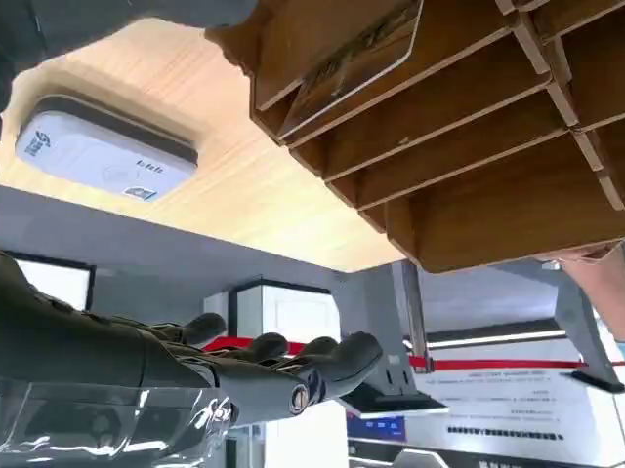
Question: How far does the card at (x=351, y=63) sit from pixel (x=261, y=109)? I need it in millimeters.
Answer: ~56 millimeters

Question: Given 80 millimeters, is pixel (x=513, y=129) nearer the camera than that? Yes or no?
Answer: No

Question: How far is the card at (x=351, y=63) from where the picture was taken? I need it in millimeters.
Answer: Looks like 142 millimeters.

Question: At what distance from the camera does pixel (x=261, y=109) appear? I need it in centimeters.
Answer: 18.5 centimeters, roughly.

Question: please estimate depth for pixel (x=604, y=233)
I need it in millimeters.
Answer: 187 millimeters from the camera.

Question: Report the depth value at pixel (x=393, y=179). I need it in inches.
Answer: Its depth is about 8.1 inches.

